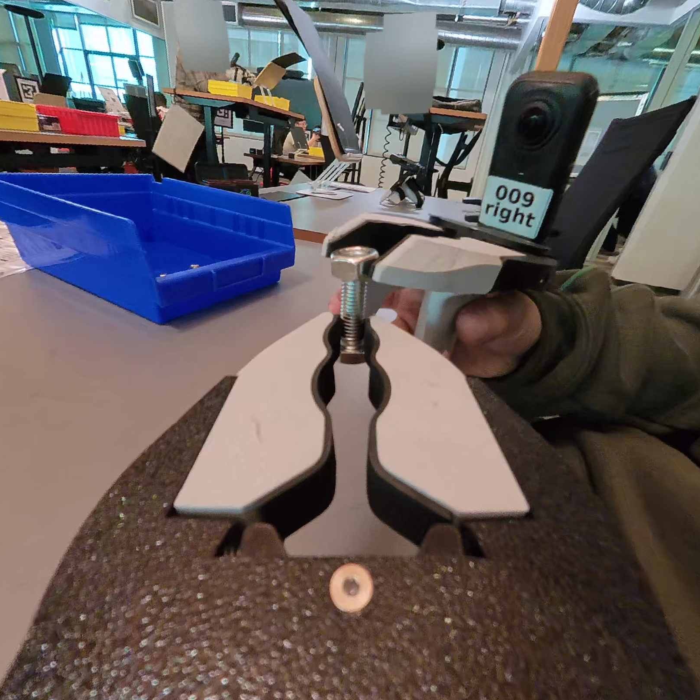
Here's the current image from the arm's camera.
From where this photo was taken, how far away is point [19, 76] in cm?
Roughly 386.6 centimeters.
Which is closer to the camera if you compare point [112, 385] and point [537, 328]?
Looks like point [537, 328].
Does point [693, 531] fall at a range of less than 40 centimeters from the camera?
Yes
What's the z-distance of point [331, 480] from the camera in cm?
About 7.8 centimeters from the camera.
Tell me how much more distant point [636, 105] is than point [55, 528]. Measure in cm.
Depth difference is 121.8 centimeters.
